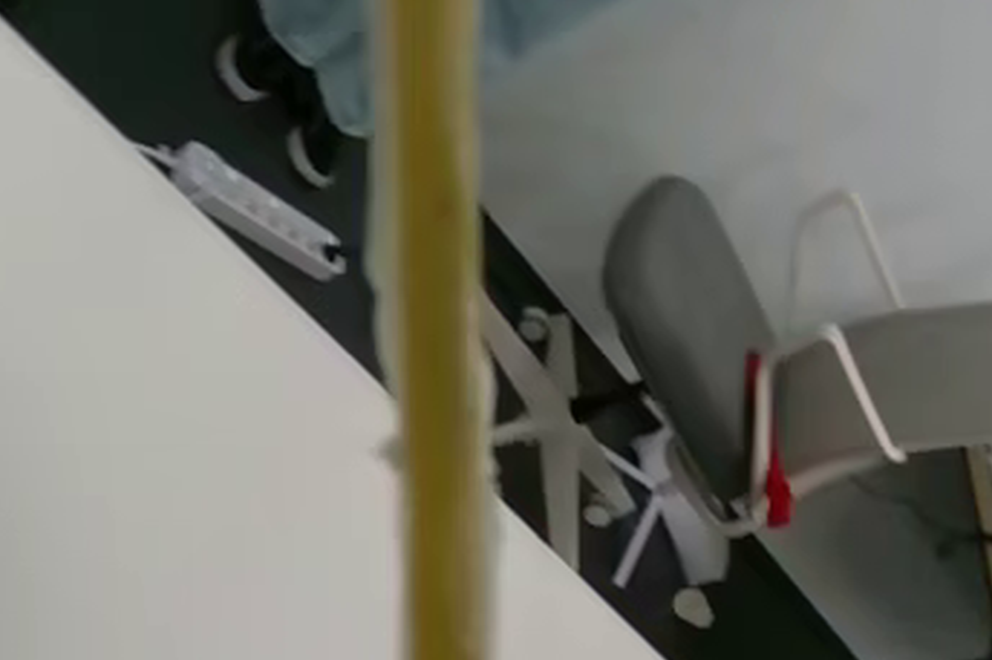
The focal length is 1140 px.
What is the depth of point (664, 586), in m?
2.52
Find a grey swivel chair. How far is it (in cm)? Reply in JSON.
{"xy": [915, 364], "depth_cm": 178.0}
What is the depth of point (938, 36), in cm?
188.0
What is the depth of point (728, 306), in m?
1.87
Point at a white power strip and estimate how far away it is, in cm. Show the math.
Position in the image: (252, 206)
Edges: (157, 147), (342, 275)
Size in the image = √((342 - 157)² + (275 - 147)²) = 225 px
Real size ≈ 34.7 cm
Depth = focal length · real size / size in the image = 1140 · 34.7 / 225 = 175.8 cm
